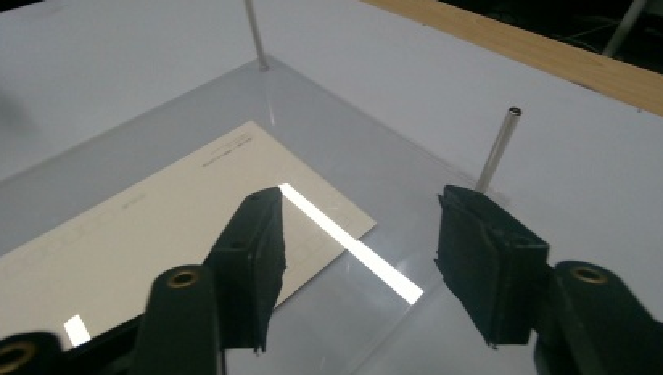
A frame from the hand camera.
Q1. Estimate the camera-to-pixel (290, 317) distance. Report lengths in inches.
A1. ~6.8in

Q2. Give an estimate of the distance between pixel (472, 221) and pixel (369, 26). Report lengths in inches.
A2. ~13.0in

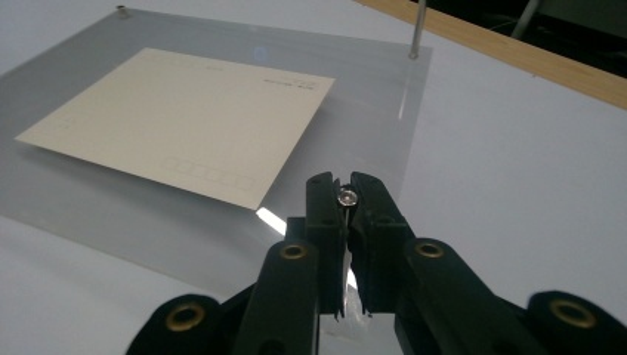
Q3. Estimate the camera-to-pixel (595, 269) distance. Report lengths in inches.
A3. ~7.3in

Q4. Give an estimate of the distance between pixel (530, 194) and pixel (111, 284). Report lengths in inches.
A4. ~10.3in

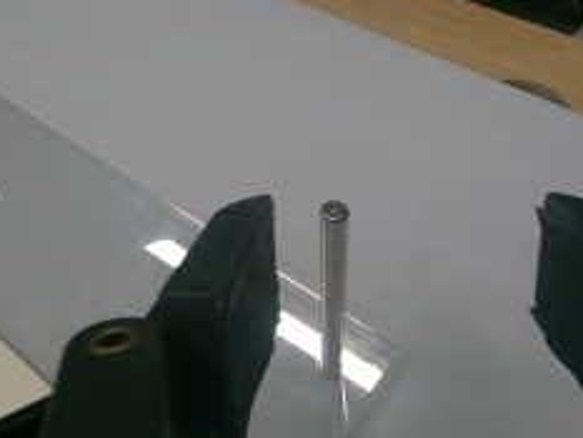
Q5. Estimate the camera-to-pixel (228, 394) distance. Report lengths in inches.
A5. ~2.9in

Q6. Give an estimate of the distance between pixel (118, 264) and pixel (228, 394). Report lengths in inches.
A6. ~5.2in

